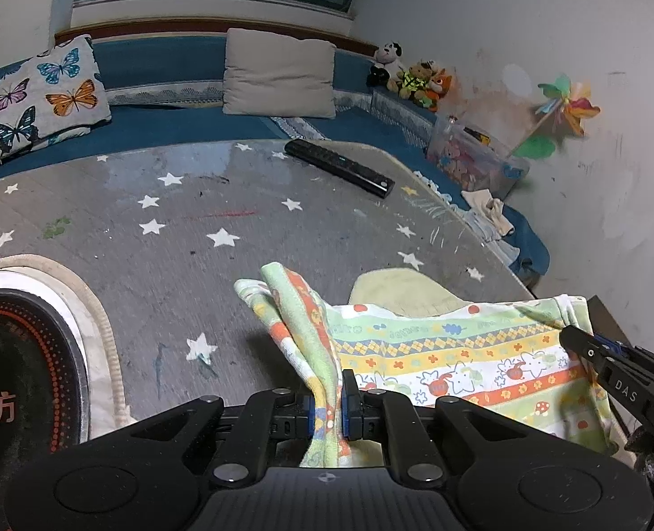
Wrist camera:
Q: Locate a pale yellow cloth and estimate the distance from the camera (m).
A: (398, 290), 0.284 meters
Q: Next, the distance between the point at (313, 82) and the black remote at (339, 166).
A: 1.386 meters
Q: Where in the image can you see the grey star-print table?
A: (183, 250)
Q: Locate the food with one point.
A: I can't see the food here.
